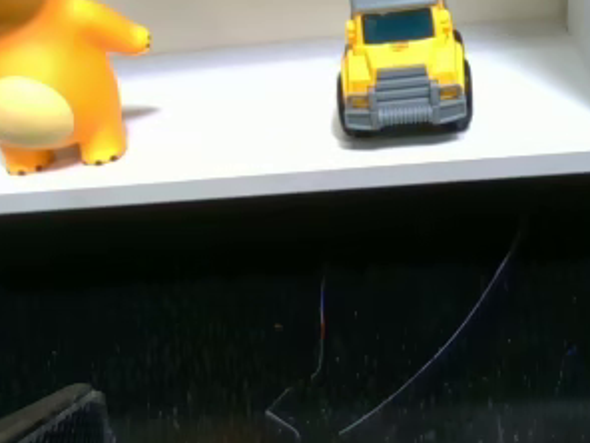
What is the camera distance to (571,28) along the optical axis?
395mm

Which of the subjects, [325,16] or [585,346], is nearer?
[585,346]

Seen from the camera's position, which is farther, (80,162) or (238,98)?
(238,98)

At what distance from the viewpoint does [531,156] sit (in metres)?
0.283

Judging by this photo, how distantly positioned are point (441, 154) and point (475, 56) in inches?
4.87

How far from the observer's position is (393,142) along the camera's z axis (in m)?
0.312

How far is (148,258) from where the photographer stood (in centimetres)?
44.3

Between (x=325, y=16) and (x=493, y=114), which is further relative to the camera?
(x=325, y=16)

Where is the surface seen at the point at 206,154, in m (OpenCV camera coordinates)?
(-0.043, -0.033, 0.334)

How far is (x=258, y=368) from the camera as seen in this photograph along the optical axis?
1.104 feet

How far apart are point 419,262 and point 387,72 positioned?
13.8cm

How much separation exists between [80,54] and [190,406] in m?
0.178

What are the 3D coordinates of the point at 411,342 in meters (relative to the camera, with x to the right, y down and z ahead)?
(0.061, 0.063, 0.330)

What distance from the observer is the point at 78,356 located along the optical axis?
0.373m

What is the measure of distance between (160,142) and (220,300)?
99 mm

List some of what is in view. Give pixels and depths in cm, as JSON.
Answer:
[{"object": "yellow truck", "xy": [403, 54], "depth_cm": 29.2}]

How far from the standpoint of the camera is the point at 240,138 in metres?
0.345

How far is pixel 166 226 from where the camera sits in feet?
1.555
